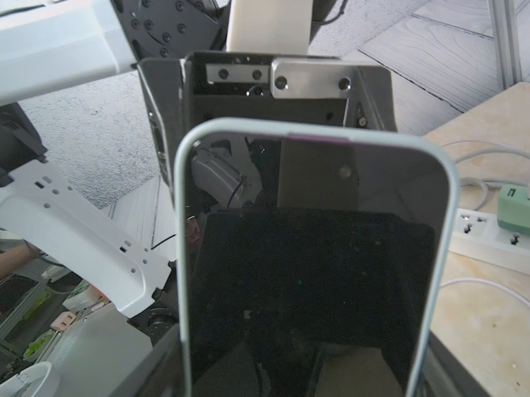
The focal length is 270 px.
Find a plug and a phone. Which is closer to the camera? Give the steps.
Plug: pixel (520, 211), depth ~ 28.9 cm
Phone: pixel (273, 179), depth ~ 6.5 cm
Compare the depths: 6.5 < 28.9
Closer to the camera: phone
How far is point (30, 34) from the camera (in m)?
0.205
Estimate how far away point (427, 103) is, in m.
0.628
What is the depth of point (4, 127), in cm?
24.4
